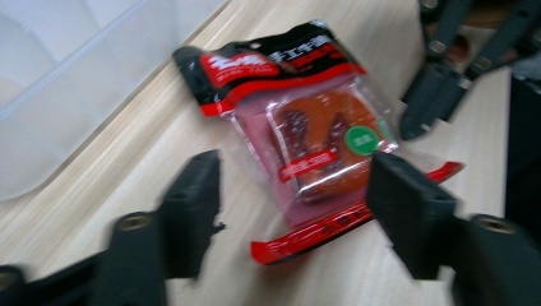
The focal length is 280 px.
[request] How far away from the viewer does point (514, 101) sit in inches? Answer in JSON.
[reply] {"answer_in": 10.7}
[request] Work out which of point (509, 226) and point (444, 51) is closer to the camera. Answer in JSON.
[reply] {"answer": "point (509, 226)"}
[request] Let me know the depth of point (231, 126). [inches] Answer in JSON.
[reply] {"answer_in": 6.5}
